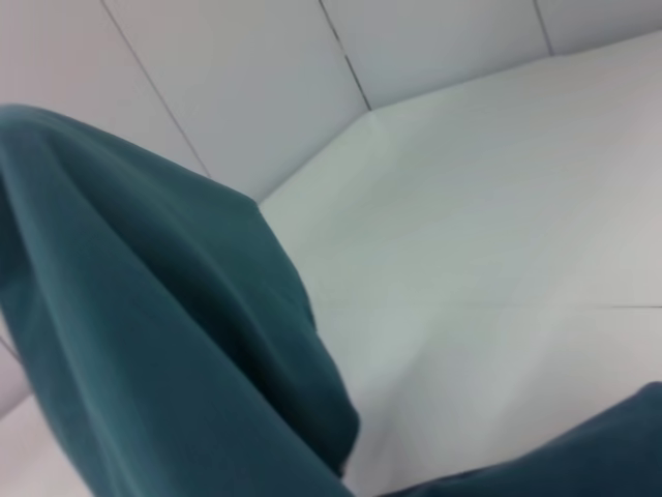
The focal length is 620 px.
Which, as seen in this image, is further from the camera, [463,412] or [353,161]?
[353,161]

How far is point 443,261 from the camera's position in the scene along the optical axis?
58.7 cm

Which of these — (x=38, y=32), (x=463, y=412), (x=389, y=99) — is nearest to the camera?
(x=463, y=412)

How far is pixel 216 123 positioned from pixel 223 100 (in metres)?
0.042

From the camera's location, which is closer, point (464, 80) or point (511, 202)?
point (511, 202)

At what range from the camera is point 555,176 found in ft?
2.054

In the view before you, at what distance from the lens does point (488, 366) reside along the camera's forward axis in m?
0.431

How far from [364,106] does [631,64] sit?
1.861ft

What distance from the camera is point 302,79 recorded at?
1.154m

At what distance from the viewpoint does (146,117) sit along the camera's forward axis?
0.948 metres

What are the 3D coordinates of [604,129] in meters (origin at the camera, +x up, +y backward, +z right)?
(0.127, -0.662, 0.280)

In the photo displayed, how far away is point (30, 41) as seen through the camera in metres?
0.836

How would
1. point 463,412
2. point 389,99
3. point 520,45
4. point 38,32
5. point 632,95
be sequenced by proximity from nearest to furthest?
point 463,412, point 632,95, point 38,32, point 520,45, point 389,99

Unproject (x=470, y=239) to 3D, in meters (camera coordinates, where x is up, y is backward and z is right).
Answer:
(0.011, -0.598, 0.127)

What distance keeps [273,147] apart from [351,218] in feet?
1.214

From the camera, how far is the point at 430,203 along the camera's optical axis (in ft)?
2.358

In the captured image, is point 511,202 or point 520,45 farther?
point 520,45

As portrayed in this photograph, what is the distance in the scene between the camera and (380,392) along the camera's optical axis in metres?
0.461

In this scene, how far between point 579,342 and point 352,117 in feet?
2.936

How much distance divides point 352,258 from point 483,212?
15.1 centimetres

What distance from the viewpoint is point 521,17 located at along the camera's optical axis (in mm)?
956

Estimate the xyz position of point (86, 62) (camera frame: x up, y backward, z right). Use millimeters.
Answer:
(265, -888, -351)

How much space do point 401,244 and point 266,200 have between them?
0.449 meters
